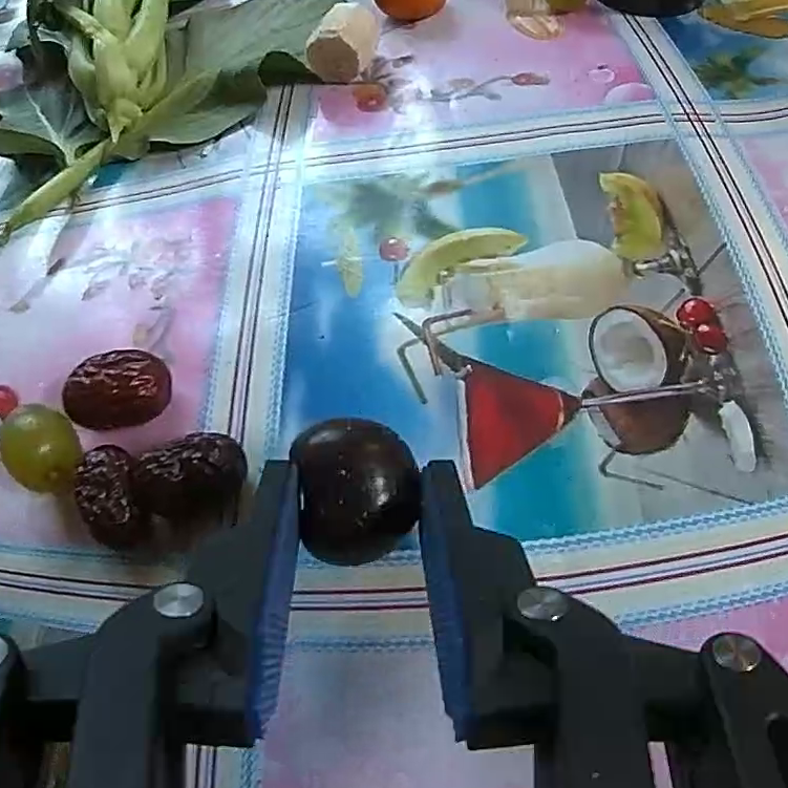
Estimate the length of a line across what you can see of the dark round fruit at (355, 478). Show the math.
Physical size ≈ 2.6 cm
Endpoints: (348, 419), (367, 561)
Size in pixels = √((367 − 348)² + (561 − 419)²) = 143 px
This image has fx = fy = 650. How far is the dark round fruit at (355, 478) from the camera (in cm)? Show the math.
Depth = focal length × physical size / size in pixels = 650 × 2.6 / 143 = 11.8 cm
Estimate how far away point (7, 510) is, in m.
0.154
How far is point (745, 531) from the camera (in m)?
0.110
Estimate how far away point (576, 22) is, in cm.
23.1
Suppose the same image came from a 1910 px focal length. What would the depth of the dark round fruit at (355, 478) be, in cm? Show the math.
Depth = focal length × physical size / size in pixels = 1910 × 2.6 / 143 = 34.7 cm
